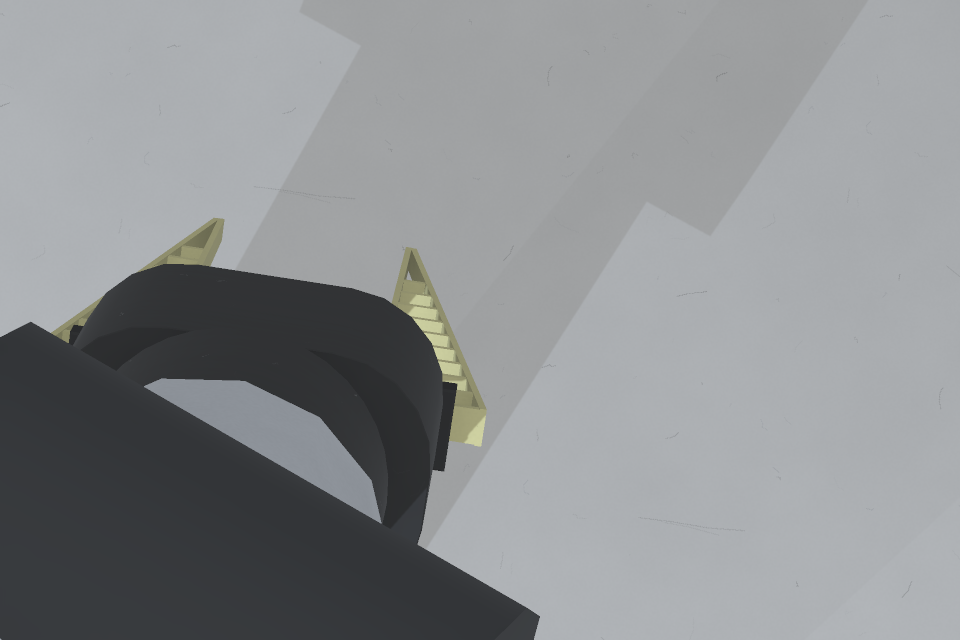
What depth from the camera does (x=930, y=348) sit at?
1022 mm

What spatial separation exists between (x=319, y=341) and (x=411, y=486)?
35 millimetres

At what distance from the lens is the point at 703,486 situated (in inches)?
39.61

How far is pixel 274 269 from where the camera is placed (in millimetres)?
1032

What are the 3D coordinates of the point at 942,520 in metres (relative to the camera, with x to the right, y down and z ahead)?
(0.142, 0.061, 1.002)

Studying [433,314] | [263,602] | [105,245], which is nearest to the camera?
[263,602]

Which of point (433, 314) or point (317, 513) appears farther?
point (433, 314)

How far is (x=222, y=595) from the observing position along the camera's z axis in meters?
0.521

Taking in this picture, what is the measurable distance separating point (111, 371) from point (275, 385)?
0.248 ft

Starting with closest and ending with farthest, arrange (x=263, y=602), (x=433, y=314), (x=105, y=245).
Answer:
(x=263, y=602) → (x=433, y=314) → (x=105, y=245)

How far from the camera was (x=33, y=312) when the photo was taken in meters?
1.027

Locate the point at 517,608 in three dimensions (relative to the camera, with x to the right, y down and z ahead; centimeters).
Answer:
(0.6, 4.8, 54.3)

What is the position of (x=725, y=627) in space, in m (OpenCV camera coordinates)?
(0.074, 0.093, 0.990)

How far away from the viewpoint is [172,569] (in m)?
0.522

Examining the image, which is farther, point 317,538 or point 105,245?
point 105,245

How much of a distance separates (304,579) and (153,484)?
0.098ft

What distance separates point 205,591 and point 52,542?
1.02 inches

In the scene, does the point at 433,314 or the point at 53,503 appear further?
the point at 433,314

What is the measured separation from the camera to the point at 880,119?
105.0cm

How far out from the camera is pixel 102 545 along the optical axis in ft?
1.715

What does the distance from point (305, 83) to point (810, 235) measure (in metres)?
0.170

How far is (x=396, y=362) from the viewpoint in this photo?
2.211 ft

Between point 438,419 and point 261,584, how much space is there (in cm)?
17.6
